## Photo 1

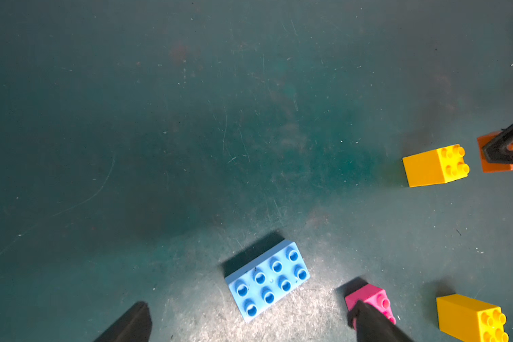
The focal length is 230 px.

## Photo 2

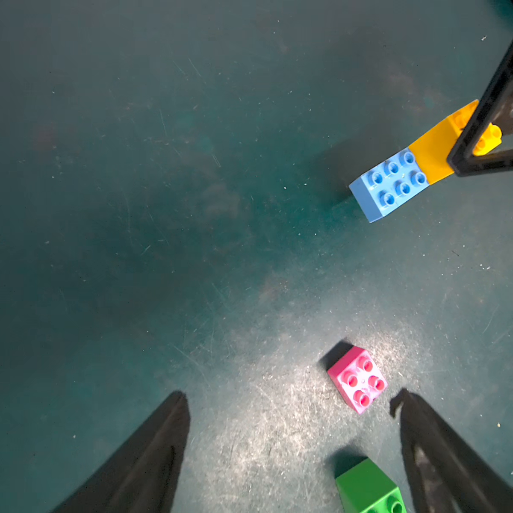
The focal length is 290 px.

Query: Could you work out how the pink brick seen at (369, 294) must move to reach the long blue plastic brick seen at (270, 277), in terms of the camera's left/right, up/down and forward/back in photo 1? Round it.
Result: 4 in left, then 1 in up, then 1 in back
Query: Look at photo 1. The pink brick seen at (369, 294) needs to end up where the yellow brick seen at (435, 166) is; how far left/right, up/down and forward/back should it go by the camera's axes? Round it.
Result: 3 in right, then 4 in up, then 0 in forward
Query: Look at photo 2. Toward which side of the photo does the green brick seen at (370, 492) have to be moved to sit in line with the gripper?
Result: left
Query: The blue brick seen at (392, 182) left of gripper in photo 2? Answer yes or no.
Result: no
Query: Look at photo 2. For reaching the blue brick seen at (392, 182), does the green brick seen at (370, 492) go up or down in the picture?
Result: up
